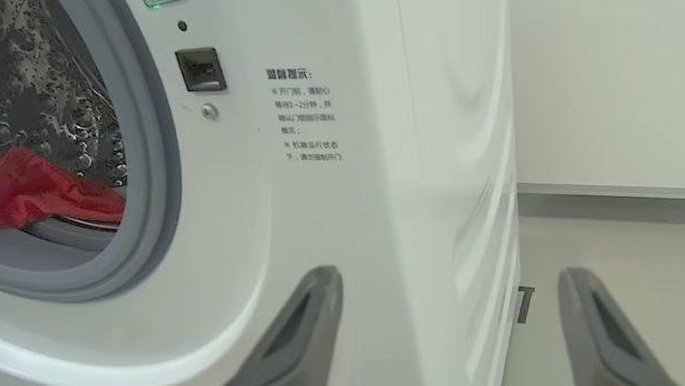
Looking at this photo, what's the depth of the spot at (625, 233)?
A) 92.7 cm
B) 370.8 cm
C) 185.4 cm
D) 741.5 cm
A
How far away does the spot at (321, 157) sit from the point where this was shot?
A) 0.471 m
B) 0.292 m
B
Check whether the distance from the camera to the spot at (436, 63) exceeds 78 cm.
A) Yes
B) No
B
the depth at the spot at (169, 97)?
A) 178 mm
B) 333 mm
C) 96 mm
B
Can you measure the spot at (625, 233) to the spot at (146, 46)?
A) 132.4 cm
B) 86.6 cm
B
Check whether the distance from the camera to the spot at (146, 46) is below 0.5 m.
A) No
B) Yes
B
